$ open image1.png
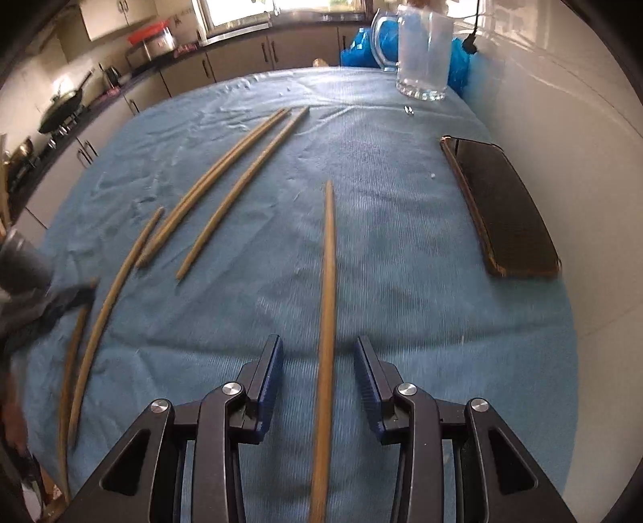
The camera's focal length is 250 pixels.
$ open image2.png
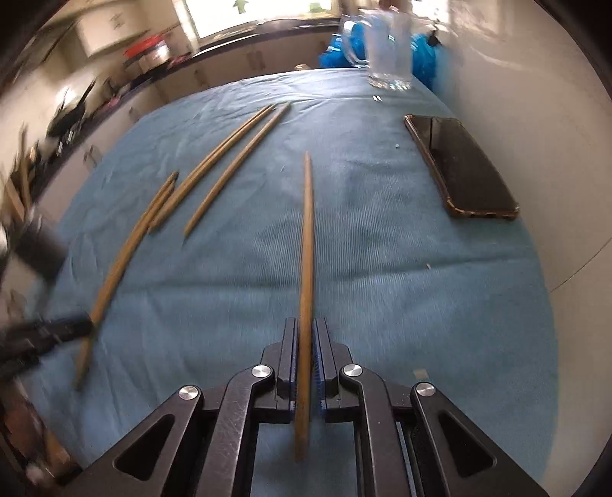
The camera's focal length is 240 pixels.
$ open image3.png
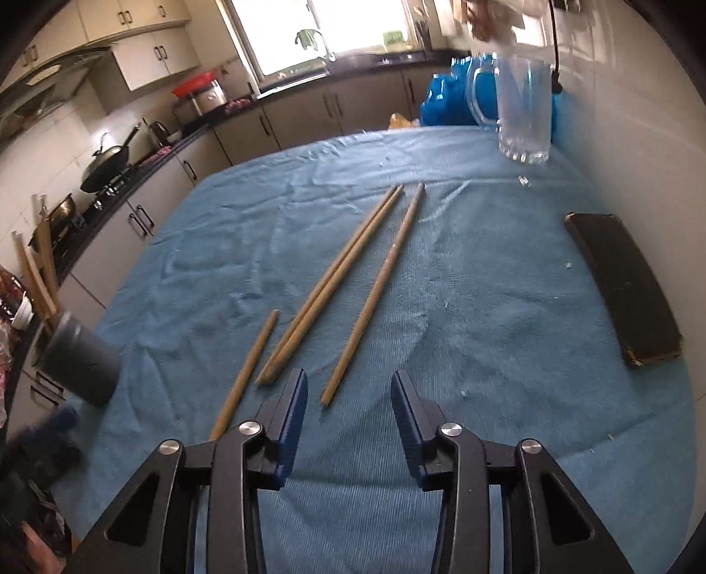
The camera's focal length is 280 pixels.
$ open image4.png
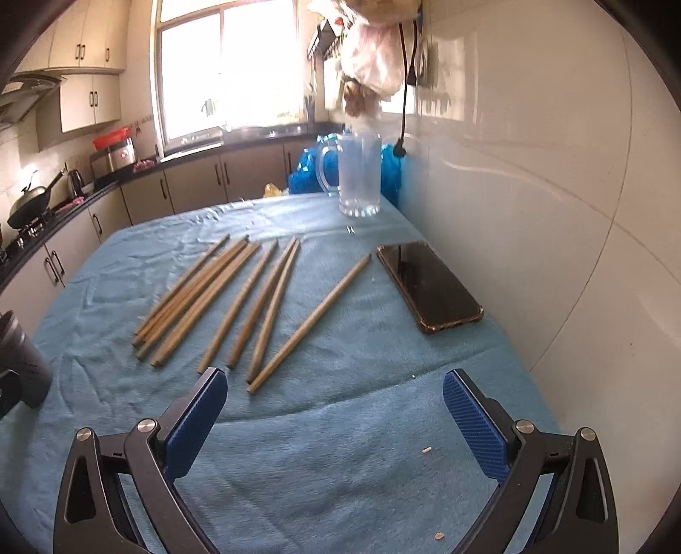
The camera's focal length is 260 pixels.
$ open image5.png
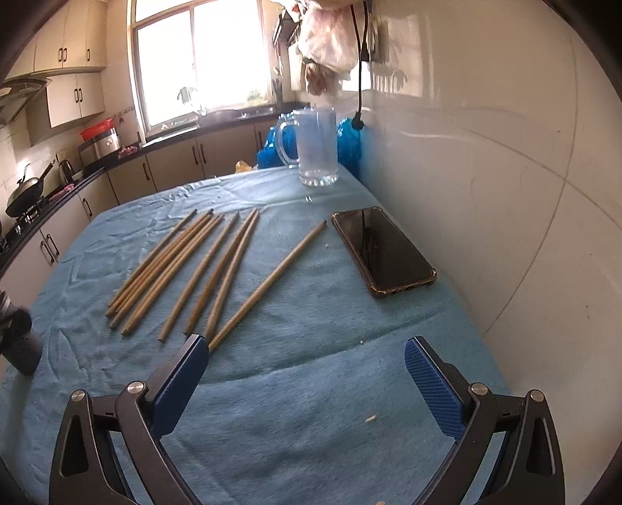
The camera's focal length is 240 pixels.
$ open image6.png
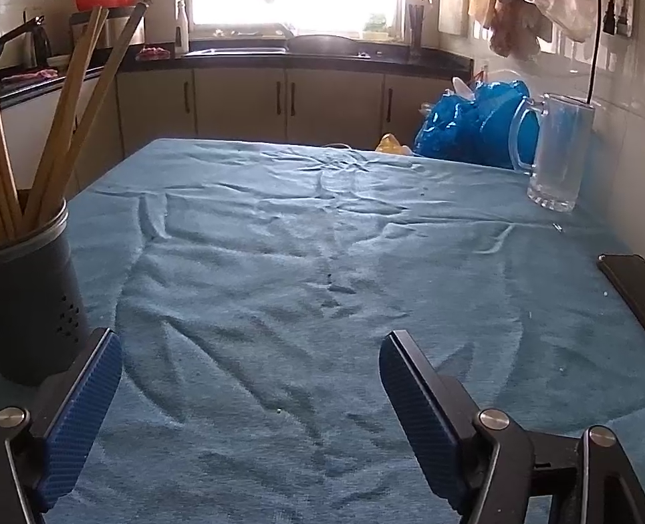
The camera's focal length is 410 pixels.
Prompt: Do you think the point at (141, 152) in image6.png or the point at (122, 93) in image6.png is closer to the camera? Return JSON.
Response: {"value": "point at (141, 152) in image6.png"}

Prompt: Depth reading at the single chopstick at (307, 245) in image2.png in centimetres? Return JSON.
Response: {"value_cm": 15.6}

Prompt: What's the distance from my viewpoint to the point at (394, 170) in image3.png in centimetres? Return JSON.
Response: {"value_cm": 32.5}

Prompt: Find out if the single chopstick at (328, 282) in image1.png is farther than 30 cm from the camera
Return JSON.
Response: {"value": false}

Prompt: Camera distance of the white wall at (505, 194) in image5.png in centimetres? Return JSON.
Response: {"value_cm": 21.5}

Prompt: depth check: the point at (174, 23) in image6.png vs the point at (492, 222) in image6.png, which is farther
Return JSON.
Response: {"value": "point at (174, 23) in image6.png"}

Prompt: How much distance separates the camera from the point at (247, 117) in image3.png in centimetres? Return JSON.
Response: {"value_cm": 121.9}

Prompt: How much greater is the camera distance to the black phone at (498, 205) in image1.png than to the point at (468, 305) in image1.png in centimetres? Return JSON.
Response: {"value_cm": 2.4}

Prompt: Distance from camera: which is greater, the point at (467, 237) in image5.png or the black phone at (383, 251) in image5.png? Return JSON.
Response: {"value": "point at (467, 237) in image5.png"}

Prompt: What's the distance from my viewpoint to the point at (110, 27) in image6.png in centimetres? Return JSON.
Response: {"value_cm": 127.1}

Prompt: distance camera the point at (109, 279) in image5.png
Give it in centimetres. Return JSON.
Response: {"value_cm": 27.0}

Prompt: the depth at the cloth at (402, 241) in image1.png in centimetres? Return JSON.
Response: {"value_cm": 15.5}

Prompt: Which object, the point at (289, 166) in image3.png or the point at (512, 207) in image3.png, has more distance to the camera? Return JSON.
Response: {"value": "point at (289, 166) in image3.png"}

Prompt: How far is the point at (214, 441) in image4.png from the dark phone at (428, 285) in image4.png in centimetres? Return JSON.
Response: {"value_cm": 26.7}

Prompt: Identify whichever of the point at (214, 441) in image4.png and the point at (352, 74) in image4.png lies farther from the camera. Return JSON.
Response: {"value": "point at (352, 74) in image4.png"}

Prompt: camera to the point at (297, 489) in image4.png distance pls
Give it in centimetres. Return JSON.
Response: {"value_cm": 13.6}

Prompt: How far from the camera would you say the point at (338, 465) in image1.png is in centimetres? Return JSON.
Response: {"value_cm": 9.7}

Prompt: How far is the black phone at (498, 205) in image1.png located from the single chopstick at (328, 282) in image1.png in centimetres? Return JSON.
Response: {"value_cm": 15.4}

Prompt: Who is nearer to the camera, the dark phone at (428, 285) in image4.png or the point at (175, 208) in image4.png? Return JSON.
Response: {"value": "dark phone at (428, 285) in image4.png"}

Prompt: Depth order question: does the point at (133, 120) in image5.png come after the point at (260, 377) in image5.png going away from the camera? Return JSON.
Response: {"value": true}

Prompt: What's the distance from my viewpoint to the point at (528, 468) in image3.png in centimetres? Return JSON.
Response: {"value_cm": 5.3}

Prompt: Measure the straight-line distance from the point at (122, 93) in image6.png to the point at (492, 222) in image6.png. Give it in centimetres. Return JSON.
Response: {"value_cm": 155.7}

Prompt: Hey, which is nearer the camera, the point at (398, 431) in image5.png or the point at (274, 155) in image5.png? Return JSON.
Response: {"value": "point at (398, 431) in image5.png"}

